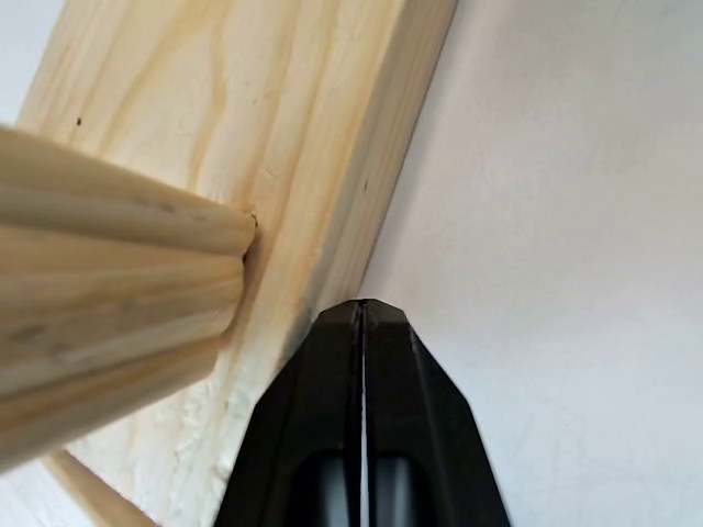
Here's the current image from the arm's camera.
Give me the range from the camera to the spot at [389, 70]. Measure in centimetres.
8.8 cm.
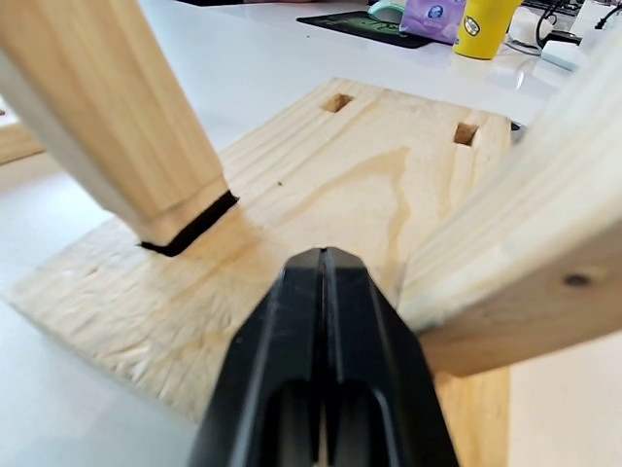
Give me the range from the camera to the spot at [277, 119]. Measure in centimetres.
17.8 cm.
